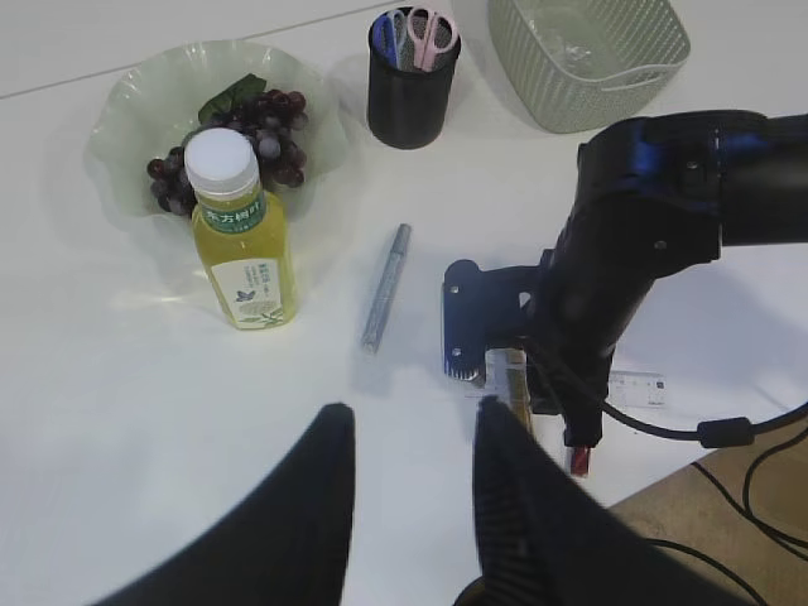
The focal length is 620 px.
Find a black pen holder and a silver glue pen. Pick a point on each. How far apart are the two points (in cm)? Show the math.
Black pen holder: at (414, 96), depth ≈ 55.9 cm
Silver glue pen: at (385, 288), depth ≈ 54.5 cm
Difference across the image ≈ 17.4 cm
Depth difference = 55.9 − 54.5 = 1.4 cm
Total distance = √(difference across the image² + depth difference²) = √(17.4² + 1.4²) = 17.5 cm
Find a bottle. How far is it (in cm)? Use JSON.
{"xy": [240, 240], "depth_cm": 40.6}
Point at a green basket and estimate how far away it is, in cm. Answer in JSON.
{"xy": [587, 56], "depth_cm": 68.6}
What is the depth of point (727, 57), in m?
0.726
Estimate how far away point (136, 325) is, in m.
0.520
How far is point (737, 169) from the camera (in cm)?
27.6
